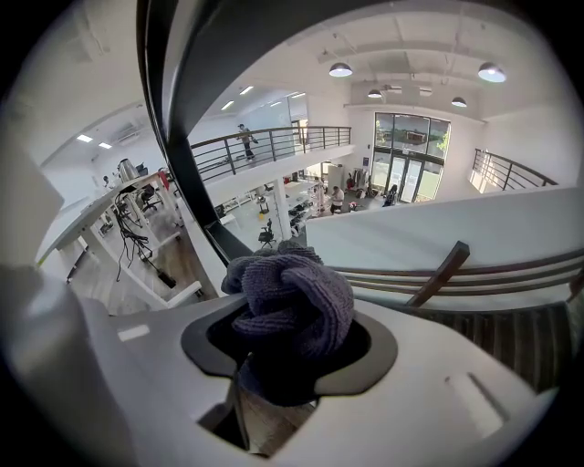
So how far away from us is the point at [199, 125] in this picture?
A. 7.50m B. 4.66m

B

So how far away from us is the point at [304, 153] in this picture?
A. 8.08m B. 5.54m C. 3.80m D. 2.60m

C

So how far away from us is the point at [298, 175] in this picture?
A. 18.89m B. 8.95m C. 39.87m D. 84.13m

B

So how far away from us is the point at [401, 193] in this picture?
A. 0.68m B. 1.34m C. 2.66m D. 5.28m

D

So how far away from us is the point at [310, 161] in this picture?
A. 4.04m B. 2.28m

A

